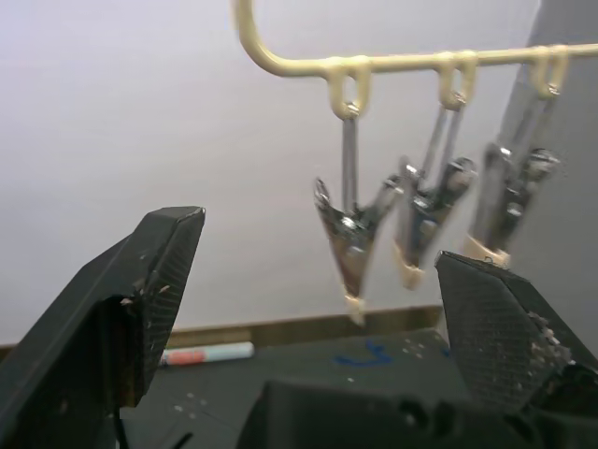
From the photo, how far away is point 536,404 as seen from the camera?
6.5 cm

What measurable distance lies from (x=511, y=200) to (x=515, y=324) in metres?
0.221

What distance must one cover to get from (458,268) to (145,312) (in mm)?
76

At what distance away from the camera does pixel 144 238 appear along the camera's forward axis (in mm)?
74

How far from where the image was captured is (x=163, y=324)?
0.074 metres

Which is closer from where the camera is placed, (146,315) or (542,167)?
(146,315)

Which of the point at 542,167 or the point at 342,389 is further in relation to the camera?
the point at 542,167

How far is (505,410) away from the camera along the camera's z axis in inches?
2.80

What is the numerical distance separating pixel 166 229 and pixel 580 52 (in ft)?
0.930

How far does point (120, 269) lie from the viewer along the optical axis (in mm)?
66

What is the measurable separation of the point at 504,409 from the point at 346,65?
171mm

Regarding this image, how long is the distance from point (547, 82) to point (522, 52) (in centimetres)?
4.6

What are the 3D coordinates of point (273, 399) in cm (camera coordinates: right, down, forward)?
(-0.4, 2.5, 5.4)

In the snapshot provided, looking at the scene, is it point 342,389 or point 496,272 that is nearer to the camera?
point 342,389

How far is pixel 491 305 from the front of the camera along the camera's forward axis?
3.14 inches

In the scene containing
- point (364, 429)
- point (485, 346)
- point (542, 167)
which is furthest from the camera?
point (542, 167)

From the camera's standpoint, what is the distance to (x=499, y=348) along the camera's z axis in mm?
75

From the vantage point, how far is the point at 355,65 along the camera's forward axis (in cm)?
19.2

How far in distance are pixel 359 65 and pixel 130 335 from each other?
0.575 ft

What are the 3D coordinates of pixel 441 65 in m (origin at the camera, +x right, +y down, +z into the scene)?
(0.080, -0.090, 0.204)

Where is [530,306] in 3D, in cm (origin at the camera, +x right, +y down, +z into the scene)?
(4.5, 1.6, 7.1)

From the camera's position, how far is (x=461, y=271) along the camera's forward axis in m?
0.095

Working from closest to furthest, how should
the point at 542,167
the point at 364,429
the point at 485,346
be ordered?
the point at 364,429 < the point at 485,346 < the point at 542,167
